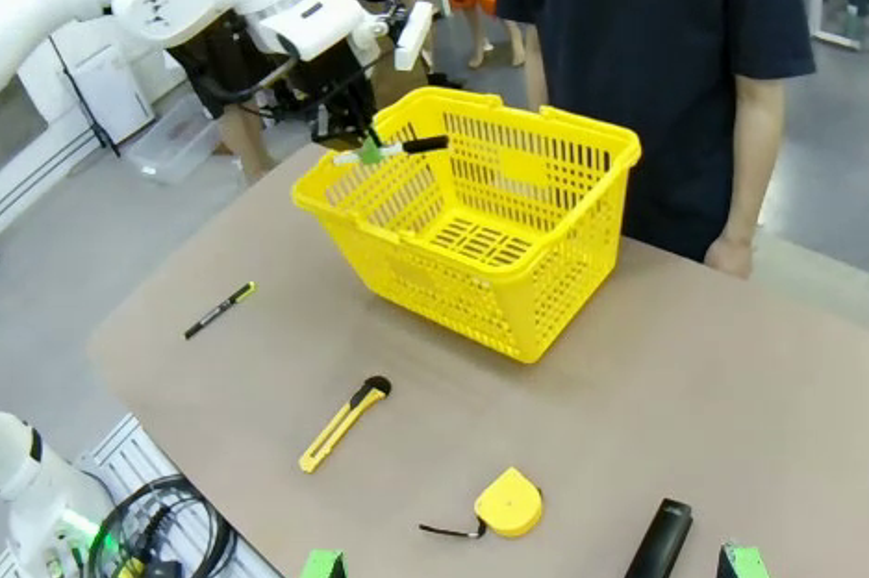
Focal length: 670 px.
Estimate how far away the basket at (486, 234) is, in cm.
83.0
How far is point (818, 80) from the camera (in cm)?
275.2
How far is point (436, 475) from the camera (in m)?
0.702
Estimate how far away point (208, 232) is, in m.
1.077
